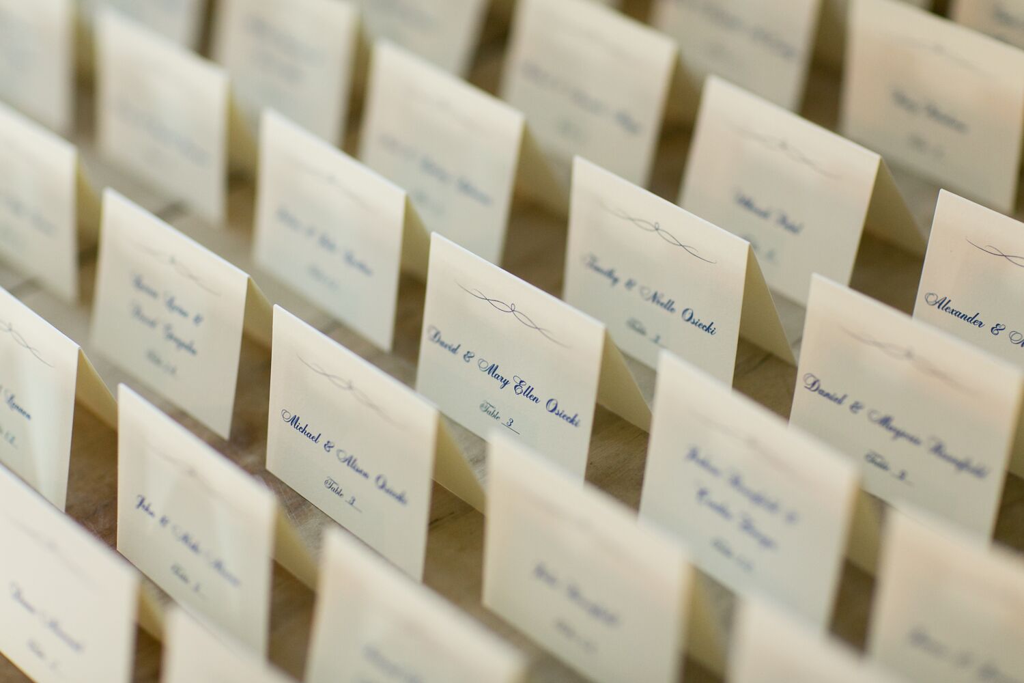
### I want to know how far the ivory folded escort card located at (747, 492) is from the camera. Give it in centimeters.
The ivory folded escort card located at (747, 492) has a depth from the camera of 60.3 cm.

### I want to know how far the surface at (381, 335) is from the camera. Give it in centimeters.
The surface at (381, 335) has a depth from the camera of 73.2 cm.

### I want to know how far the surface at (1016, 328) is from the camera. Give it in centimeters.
The surface at (1016, 328) has a depth from the camera of 65.8 cm.

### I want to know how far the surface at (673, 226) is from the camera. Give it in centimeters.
The surface at (673, 226) has a depth from the camera of 66.9 cm.

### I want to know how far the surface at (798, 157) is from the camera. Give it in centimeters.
The surface at (798, 157) has a depth from the camera of 70.3 cm.

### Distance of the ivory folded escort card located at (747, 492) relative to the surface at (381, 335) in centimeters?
The surface at (381, 335) and the ivory folded escort card located at (747, 492) are 19.4 cm apart.

